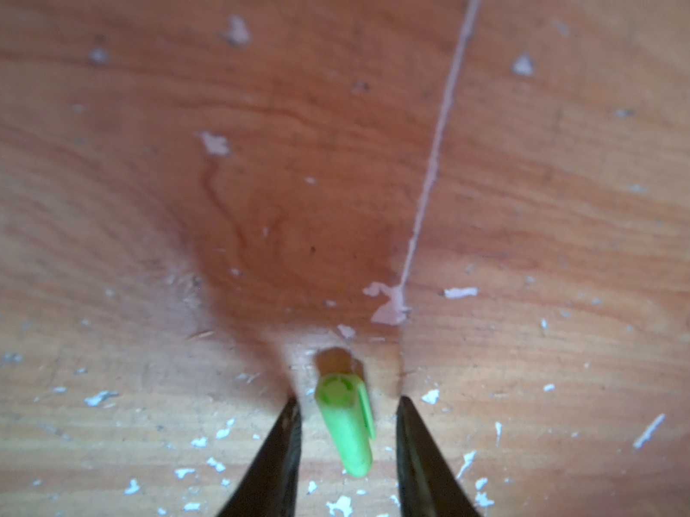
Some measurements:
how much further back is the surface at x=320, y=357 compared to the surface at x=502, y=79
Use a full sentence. The additional distance from the camera to the surface at x=320, y=357, beyond the surface at x=502, y=79, is 1.2 inches.
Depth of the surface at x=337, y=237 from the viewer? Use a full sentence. The surface at x=337, y=237 lies at roughly 2.7 inches from the camera.
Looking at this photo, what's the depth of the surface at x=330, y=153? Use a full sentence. The photo places the surface at x=330, y=153 at a depth of 2.4 inches.
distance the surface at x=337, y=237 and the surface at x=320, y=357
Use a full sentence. The segment joining the surface at x=337, y=237 and the surface at x=320, y=357 has a length of 1.5 inches.
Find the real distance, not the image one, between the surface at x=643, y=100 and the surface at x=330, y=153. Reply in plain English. Straight-line distance, the surface at x=643, y=100 to the surface at x=330, y=153: 2.9 inches.
